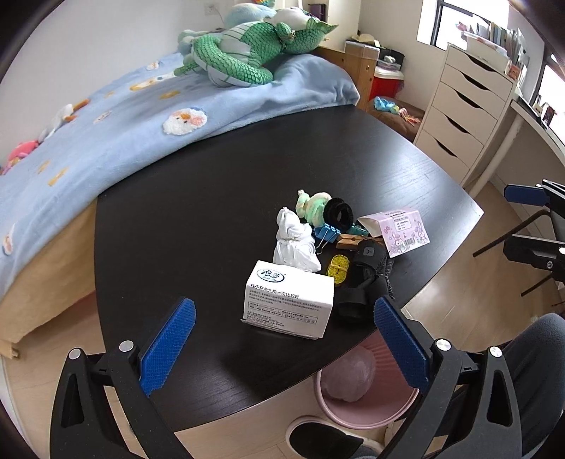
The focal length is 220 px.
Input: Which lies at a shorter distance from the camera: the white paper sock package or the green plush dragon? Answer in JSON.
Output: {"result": "white paper sock package"}
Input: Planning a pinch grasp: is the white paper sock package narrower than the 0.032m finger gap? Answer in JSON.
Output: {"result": false}
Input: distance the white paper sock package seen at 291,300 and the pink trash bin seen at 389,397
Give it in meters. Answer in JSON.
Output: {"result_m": 0.402}
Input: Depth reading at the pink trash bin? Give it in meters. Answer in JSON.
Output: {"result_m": 0.328}
